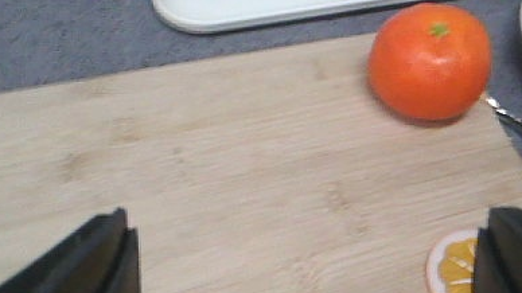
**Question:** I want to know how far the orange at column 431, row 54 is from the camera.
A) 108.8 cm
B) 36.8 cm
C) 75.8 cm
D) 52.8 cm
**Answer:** B

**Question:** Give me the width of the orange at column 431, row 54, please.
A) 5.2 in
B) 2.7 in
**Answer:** B

